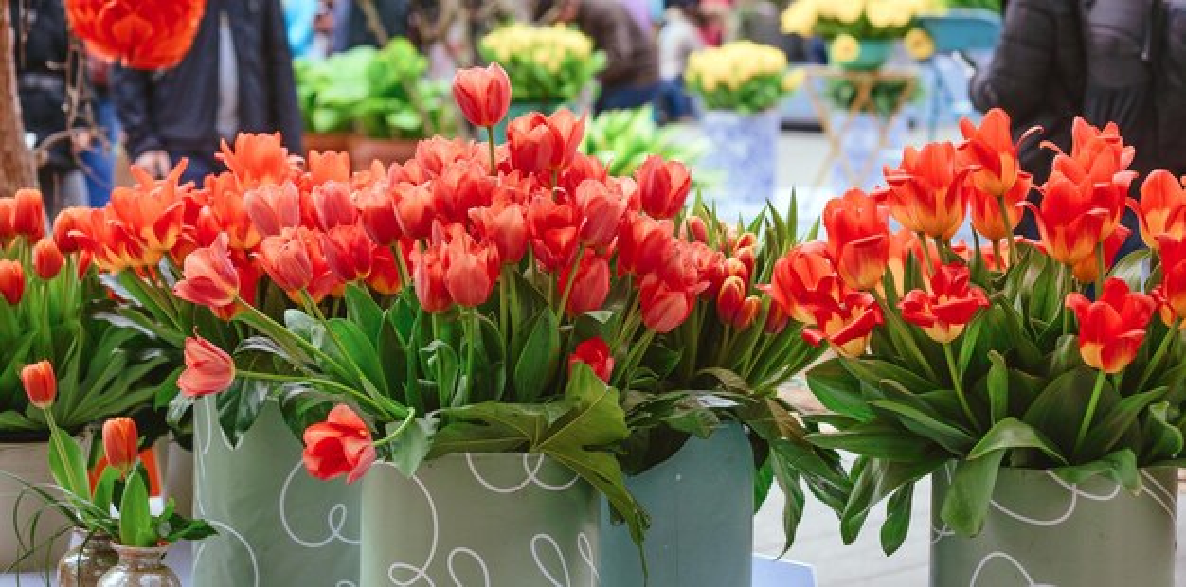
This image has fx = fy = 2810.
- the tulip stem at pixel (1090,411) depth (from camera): 6.6 ft
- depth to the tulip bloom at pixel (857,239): 6.6 ft
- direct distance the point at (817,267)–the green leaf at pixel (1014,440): 0.6 ft
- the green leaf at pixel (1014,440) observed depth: 6.5 ft
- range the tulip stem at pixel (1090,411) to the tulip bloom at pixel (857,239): 0.7 ft
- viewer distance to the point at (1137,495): 6.6 ft
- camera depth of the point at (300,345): 6.9 ft
